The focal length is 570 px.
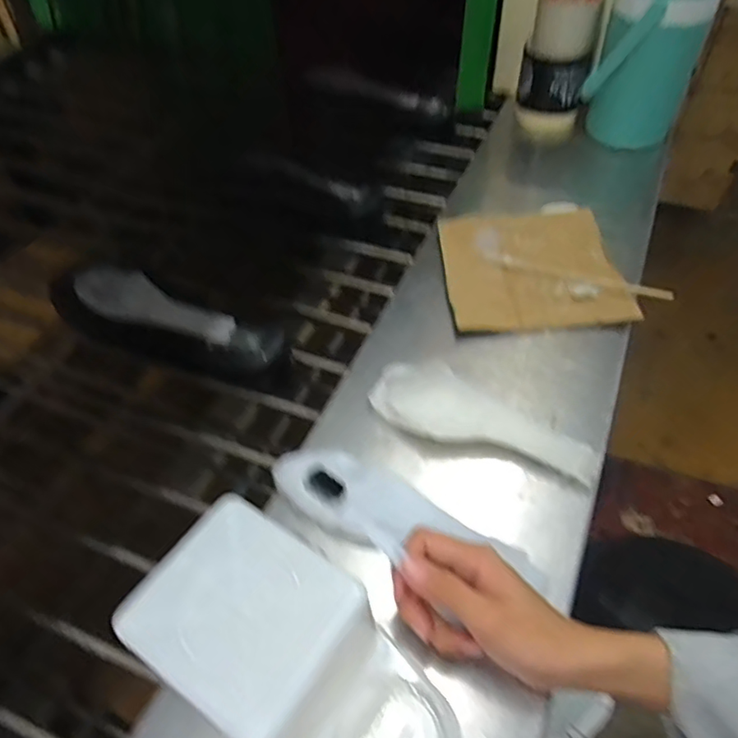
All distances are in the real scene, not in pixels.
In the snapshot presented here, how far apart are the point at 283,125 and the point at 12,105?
21.45 inches

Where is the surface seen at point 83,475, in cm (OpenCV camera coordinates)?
(-43.0, 16.1, 85.9)

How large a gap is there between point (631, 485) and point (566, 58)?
0.56 m

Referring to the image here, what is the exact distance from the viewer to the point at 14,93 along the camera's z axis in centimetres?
108.4

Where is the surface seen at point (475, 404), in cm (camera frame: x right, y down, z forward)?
(9.0, 3.0, 47.5)

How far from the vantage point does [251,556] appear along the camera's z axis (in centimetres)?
31.7

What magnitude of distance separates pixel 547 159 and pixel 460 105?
0.624 feet

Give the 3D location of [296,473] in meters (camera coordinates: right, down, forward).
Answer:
(-0.056, 0.082, 0.439)

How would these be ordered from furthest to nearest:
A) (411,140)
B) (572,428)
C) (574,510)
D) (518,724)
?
(411,140) → (572,428) → (574,510) → (518,724)

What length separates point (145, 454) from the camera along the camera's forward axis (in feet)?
2.85

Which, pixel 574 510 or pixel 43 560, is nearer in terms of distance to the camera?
pixel 574 510

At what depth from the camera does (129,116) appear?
1.06m

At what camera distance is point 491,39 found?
85.0 centimetres

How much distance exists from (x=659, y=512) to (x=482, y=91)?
67.3cm

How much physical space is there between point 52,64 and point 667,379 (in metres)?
1.59

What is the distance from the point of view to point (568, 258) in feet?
2.01

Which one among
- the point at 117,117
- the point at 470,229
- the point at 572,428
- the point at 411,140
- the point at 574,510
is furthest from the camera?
the point at 117,117

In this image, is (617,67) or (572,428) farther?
(617,67)

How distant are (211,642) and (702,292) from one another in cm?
183.6

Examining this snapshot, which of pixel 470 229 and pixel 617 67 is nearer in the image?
pixel 470 229

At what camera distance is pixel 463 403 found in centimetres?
47.3

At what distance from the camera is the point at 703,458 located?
1406 mm

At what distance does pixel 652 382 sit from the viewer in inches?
59.88
